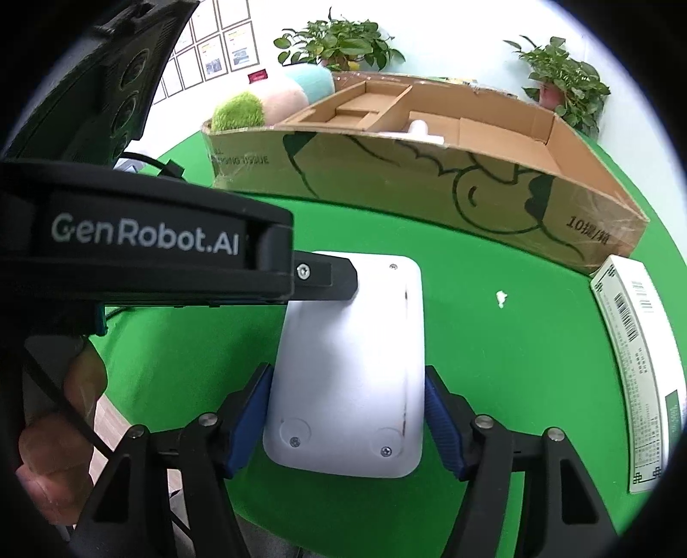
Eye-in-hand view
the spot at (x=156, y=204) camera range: 1.6 inches
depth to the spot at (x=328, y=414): 3.8 inches
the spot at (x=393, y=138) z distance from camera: 5.7 inches
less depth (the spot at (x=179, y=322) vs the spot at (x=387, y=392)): The spot at (x=387, y=392)
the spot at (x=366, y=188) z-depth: 7.3 inches
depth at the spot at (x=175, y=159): 15.0 inches
